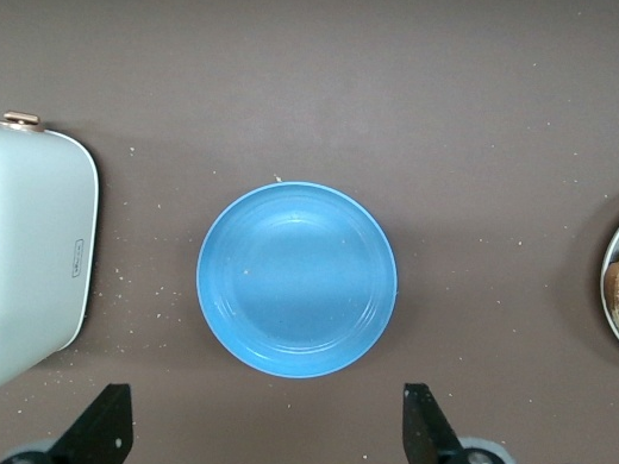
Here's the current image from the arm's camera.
In which horizontal direction in the image should the gripper be moved to line up with the toaster located at (6,189)?
left
If you use the blue plate located at (298,273) as a reference, is the toaster located at (6,189) on the left or the right in the photo?
left
To get the blue plate located at (298,273) to the toaster located at (6,189), which way does it have to go in the frame: down or up?
up
